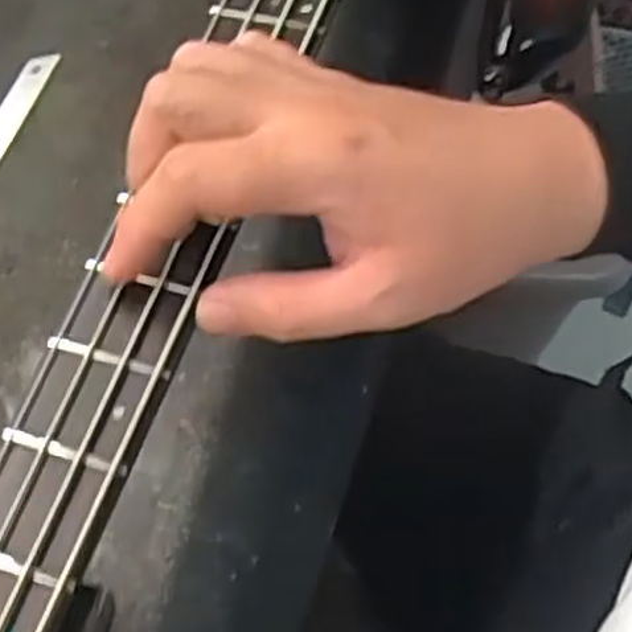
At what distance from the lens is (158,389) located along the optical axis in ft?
1.048

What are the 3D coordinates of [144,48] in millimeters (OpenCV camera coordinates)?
(-103, -160, 558)

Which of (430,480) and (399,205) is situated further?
(430,480)

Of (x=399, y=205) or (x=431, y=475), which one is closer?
(x=399, y=205)

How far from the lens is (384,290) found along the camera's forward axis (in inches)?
12.79

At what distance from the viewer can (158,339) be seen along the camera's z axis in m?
0.331

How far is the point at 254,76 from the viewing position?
333mm

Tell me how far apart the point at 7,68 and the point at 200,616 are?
0.344 metres

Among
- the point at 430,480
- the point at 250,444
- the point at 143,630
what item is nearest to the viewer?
the point at 143,630

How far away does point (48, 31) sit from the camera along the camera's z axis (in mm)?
551

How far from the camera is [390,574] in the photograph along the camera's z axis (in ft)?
1.987

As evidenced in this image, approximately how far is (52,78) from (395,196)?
0.287 metres

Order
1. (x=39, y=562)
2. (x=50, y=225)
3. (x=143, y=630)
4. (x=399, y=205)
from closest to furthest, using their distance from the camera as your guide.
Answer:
(x=39, y=562)
(x=399, y=205)
(x=143, y=630)
(x=50, y=225)

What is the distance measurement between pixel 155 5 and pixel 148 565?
0.349 m

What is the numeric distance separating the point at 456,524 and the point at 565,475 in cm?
7.1

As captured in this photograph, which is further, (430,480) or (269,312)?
(430,480)

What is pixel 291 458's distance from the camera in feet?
1.371

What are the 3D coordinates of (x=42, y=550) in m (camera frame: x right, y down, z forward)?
(-0.085, 0.073, 0.285)

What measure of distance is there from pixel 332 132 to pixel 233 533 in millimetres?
176

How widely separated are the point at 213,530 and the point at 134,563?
36 millimetres

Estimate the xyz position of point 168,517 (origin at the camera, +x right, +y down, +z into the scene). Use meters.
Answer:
(-0.063, 0.086, 0.397)

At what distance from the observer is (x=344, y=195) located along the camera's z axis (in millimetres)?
312

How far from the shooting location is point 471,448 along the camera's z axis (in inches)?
24.01
